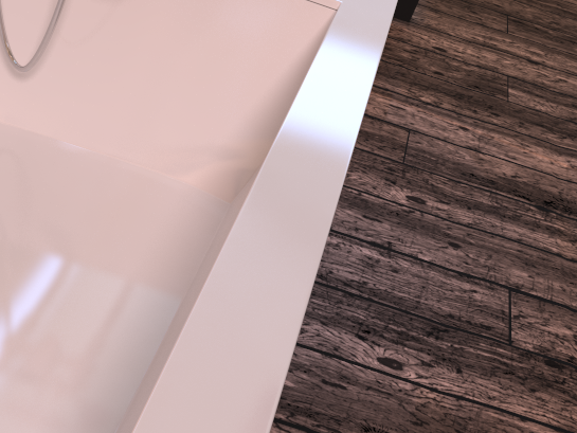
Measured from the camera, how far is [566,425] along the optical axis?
1867 mm

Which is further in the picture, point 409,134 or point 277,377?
point 409,134

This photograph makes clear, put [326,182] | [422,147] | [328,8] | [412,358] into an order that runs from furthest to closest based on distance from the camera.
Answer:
1. [422,147]
2. [412,358]
3. [328,8]
4. [326,182]

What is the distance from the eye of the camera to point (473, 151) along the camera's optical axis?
2686 mm

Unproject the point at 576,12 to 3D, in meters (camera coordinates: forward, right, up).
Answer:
(4.01, 1.24, 0.88)

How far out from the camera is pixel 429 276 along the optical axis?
213 cm

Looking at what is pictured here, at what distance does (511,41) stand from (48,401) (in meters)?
2.73

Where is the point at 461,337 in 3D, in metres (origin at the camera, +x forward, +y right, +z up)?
(1.99, 0.36, -0.25)

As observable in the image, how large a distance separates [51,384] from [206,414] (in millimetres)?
535

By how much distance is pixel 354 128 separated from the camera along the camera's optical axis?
3.80 feet

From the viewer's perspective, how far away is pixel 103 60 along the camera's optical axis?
5.21 feet

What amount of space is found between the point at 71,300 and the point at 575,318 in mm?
1277

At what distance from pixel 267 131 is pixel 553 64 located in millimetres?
2128

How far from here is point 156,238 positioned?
1490 millimetres

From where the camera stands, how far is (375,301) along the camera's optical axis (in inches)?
79.2

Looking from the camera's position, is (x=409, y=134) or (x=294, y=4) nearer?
(x=294, y=4)

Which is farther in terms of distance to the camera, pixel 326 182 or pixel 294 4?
pixel 294 4

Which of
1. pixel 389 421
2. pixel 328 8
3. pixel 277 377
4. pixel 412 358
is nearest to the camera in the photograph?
pixel 277 377

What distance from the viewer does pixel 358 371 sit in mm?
1826

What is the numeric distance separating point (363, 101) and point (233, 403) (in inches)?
23.0

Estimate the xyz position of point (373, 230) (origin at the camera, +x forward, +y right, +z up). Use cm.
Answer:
(222, 20, -3)

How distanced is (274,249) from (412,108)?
1966 millimetres

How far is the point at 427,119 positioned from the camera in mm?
2777
